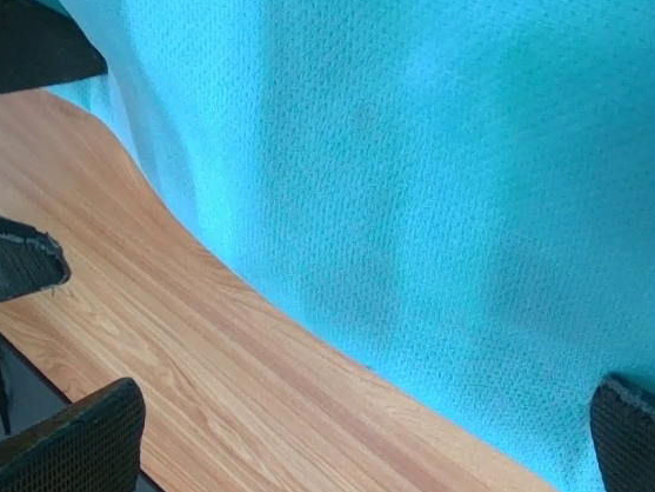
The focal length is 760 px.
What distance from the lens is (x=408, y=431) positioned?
0.646 ft

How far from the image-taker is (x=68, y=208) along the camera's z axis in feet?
0.972

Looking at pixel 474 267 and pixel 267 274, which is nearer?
pixel 474 267

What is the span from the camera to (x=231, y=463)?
0.282 m

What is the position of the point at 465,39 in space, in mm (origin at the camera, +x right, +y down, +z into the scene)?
(22, -32, 119)

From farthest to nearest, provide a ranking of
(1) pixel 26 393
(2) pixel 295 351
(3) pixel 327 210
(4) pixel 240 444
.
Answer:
(1) pixel 26 393, (4) pixel 240 444, (2) pixel 295 351, (3) pixel 327 210

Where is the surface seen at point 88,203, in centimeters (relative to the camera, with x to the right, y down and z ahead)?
(-8.6, -1.5, 28.3)

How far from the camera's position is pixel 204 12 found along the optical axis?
15.4 centimetres

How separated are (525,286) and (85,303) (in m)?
0.232

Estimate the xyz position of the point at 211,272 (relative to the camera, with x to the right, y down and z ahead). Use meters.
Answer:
(-0.036, 0.009, 0.238)

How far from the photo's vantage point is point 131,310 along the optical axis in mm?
293

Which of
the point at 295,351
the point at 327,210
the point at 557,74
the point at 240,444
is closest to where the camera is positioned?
the point at 557,74

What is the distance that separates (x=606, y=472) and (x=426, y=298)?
0.157 feet

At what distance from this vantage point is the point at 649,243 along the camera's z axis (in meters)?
0.115

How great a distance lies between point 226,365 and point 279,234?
9.8 cm

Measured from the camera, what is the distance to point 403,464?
0.204 m

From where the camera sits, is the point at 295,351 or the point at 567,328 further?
the point at 295,351

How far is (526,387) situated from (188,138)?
0.093 m

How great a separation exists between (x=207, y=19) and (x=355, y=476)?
13.7 centimetres

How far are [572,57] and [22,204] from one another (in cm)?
27.1

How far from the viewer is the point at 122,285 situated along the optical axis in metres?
0.290

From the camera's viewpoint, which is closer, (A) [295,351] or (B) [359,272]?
(B) [359,272]

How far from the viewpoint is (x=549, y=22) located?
0.109 m
